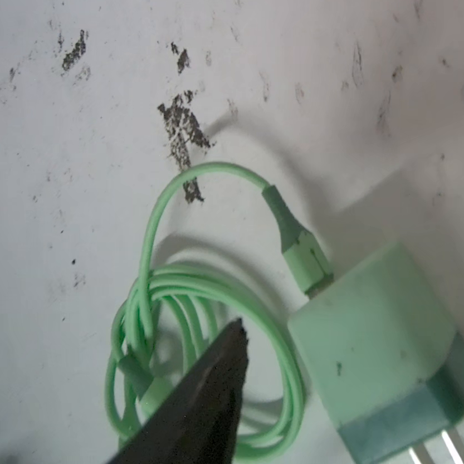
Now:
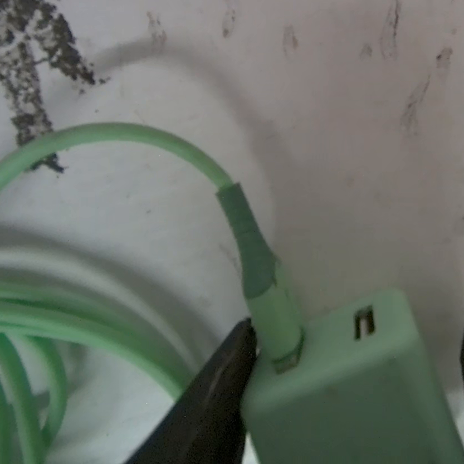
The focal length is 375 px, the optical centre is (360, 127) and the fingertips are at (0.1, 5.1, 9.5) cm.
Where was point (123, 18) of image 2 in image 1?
[216, 106]
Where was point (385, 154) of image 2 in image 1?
[370, 155]
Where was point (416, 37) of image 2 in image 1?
[375, 65]
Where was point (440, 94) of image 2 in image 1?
[400, 101]
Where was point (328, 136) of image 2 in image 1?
[331, 150]
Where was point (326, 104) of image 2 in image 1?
[327, 128]
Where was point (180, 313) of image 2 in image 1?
[269, 283]
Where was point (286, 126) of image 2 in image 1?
[306, 149]
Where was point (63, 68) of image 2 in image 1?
[196, 141]
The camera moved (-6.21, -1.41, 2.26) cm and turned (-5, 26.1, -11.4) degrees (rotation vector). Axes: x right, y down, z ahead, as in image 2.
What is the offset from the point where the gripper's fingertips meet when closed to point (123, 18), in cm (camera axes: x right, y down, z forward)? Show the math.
Match in image 1: (216, 106)
Lens distortion: small
Without the rotation = (216, 106) rotated by (5, -26.1, 11.4) degrees = (-32, -2)
Shift in x = -32 - 123 = -155 px
Pixels from centre = -32 - 360 = -392 px
Depth = (focal length · move right - pixels from centre · move ahead) / shift = (375 · (-6.21) - (-392) · 2.26) / (-155) = (-2328.75 - (-885.92)) / (-155) = -1442.83 / (-155) = 9.3 cm
Right of the camera ≈ -5.9 cm
Down from the camera ≈ -2.5 cm
Offset = (right, down, depth) - fingertips = (-5.9, -2.5, 9.3) - (0.1, 5.1, 9.5) = (-6.0, -7.6, -0.2) cm
Between the fingers? no
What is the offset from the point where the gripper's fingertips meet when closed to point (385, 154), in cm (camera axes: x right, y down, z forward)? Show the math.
Match in image 1: (370, 155)
Lens distortion: small
Without the rotation = (370, 155) rotated by (5, -26.1, 11.4) degrees = (187, 106)
Shift in x = 187 - 385 = -198 px
Pixels from centre = 187 - 360 = -173 px
Depth = (focal length · move right - pixels from centre · move ahead) / shift = (375 · (-6.21) - (-173) · 2.26) / (-198) = (-2328.75 - (-390.98)) / (-198) = -1937.77 / (-198) = 9.8 cm
Right of the camera = (x - centre x) · depth / focal length = (385 - 360) · 9.8 / 375 = 0.7 cm
Down from the camera = (y - centre y) · depth / focal length = (154 - 127) · 9.8 / 375 = 0.7 cm
Offset = (right, down, depth) - fingertips = (0.7, 0.7, 9.8) - (0.1, 5.1, 9.5) = (0.6, -4.4, 0.3) cm
Between the fingers? no
